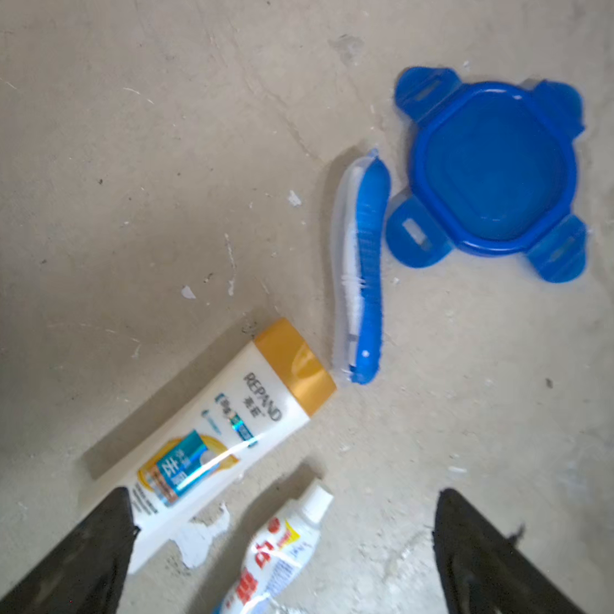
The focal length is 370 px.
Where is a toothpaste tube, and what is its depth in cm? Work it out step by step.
Location: (272, 564)
Opposite edges: (249, 544), (293, 579)
Span in the image = √((293 − 249)² + (579 − 544)²) = 56 px
True span ≈ 2.6 cm
Distance = focal length × true span ÷ span in the image = 370 × 2.6 ÷ 56 = 17.2 cm
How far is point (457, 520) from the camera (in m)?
0.084
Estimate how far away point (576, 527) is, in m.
0.182
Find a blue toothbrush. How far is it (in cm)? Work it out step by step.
Location: (364, 267)
Opposite edges: (351, 381), (362, 156)
Span in the image = √((362 − 351)² + (381 − 156)²) = 225 px
True span ≈ 10.4 cm
Distance = focal length × true span ÷ span in the image = 370 × 10.4 ÷ 225 = 17.1 cm
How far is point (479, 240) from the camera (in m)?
0.187
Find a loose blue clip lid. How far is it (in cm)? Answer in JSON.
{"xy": [493, 164], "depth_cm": 19.3}
